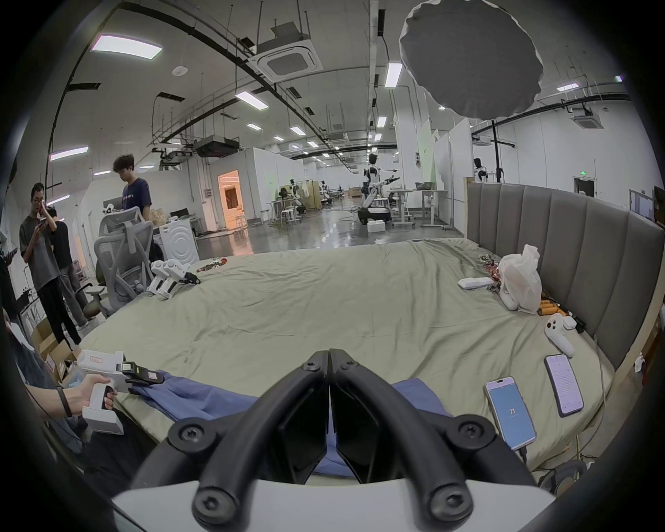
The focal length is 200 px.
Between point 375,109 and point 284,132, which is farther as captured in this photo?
point 284,132

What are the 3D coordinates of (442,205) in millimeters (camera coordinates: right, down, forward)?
(2273, -1266, 3545)

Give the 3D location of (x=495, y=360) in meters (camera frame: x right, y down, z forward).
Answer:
(0.345, 0.200, 0.290)

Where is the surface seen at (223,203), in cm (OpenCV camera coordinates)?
(-429.5, -249.0, 673.6)

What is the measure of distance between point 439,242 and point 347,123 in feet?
25.230

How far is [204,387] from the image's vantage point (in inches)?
12.30

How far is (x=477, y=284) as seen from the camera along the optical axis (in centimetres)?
55.2

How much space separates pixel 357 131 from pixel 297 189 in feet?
10.965

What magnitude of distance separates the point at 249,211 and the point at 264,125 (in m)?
3.540

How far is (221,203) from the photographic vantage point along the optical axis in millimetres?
6691

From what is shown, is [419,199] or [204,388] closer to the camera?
[204,388]

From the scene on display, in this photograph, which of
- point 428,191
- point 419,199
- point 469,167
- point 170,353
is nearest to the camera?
point 170,353

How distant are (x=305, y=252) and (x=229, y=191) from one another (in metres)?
7.418

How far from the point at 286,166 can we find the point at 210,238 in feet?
12.851

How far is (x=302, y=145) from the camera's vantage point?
6752mm

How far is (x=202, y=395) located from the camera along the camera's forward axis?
28.9 cm

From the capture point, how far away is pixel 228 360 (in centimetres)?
40.1

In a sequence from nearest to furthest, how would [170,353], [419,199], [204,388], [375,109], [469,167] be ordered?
[204,388], [170,353], [469,167], [419,199], [375,109]

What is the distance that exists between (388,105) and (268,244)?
6.054 m

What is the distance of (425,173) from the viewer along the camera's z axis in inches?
139.81

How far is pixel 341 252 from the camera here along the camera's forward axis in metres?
1.068

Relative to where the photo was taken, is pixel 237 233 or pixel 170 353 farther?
pixel 237 233

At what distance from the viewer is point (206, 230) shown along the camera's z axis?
6.552 m
